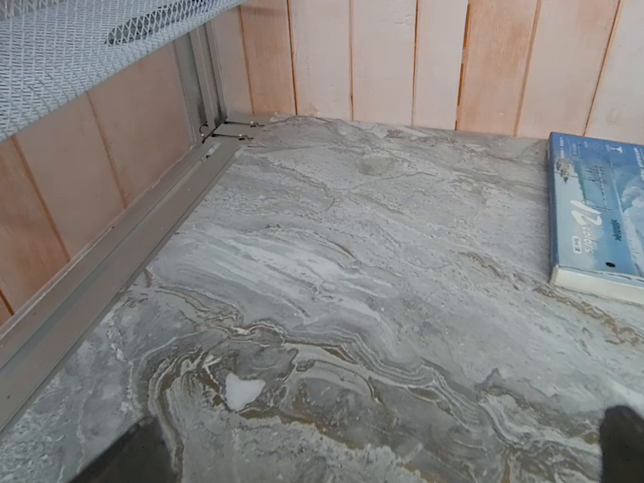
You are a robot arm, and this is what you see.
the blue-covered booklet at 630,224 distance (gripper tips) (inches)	11.1
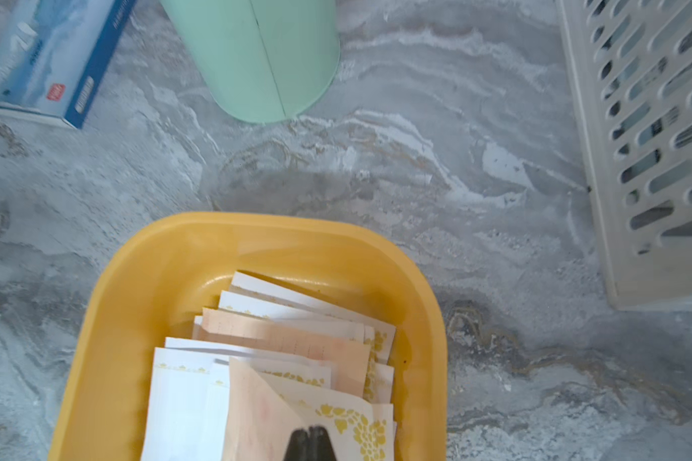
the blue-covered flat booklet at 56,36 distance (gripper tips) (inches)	14.5
